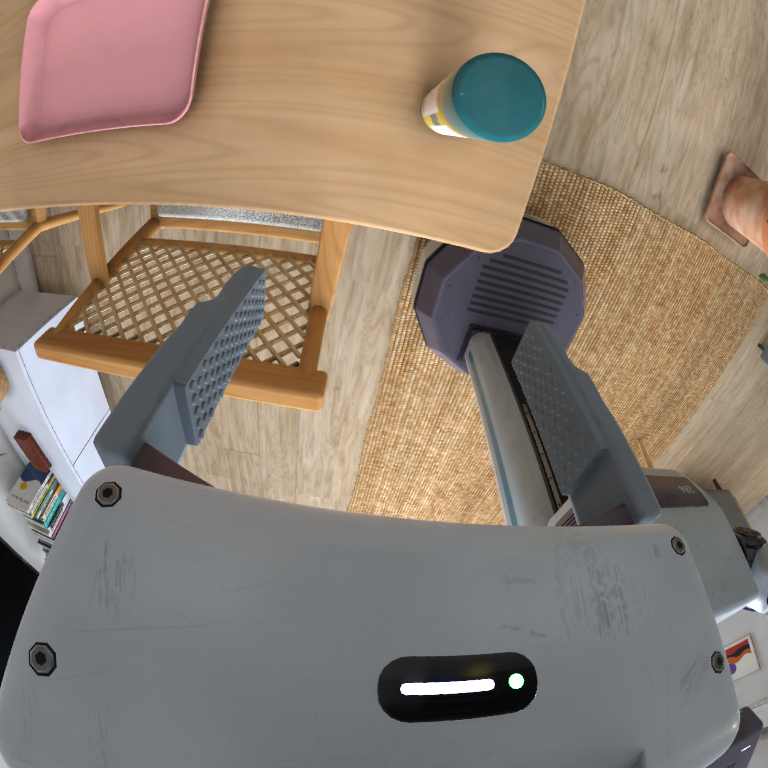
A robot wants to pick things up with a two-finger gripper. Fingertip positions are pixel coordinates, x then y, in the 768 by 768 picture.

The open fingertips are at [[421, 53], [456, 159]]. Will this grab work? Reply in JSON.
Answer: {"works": false, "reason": "slips"}

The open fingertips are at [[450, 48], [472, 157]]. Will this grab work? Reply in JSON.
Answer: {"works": true}

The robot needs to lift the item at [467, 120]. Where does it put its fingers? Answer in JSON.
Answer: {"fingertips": [[467, 45], [504, 155]]}

